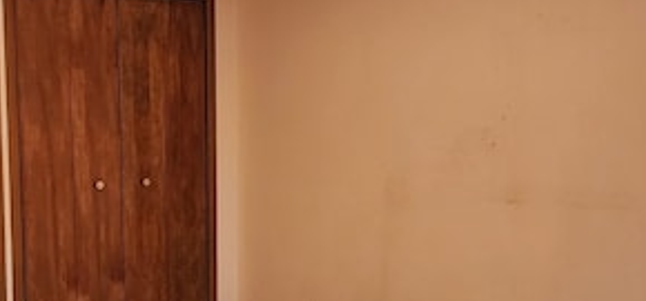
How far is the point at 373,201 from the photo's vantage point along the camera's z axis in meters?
4.40

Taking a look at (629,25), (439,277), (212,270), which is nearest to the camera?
(629,25)

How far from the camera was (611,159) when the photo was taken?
3.57 m

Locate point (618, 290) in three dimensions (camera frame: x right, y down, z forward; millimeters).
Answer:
(1163, 558, 3561)

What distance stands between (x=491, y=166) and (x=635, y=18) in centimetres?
84

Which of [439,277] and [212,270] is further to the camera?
[212,270]

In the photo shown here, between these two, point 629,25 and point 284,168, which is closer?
point 629,25

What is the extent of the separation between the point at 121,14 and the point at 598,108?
230 centimetres

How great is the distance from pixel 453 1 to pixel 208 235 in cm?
188

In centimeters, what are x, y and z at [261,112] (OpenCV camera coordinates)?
(-34, -21, 490)

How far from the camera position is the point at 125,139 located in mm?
4469

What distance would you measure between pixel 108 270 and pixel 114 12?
130 cm

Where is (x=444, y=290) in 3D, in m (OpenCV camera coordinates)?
(0.56, 0.65, 4.11)

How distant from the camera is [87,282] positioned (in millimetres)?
4340

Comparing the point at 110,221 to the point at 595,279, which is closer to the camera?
the point at 595,279

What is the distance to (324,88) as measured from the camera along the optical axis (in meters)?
4.58

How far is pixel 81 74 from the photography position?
425cm

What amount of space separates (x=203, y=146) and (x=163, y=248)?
61cm

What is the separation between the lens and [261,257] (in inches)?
195

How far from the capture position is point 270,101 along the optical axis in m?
4.84

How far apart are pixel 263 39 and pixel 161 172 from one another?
3.01 feet

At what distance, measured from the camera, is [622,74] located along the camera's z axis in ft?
11.6

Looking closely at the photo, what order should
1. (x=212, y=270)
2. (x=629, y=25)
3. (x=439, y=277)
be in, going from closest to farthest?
(x=629, y=25) < (x=439, y=277) < (x=212, y=270)
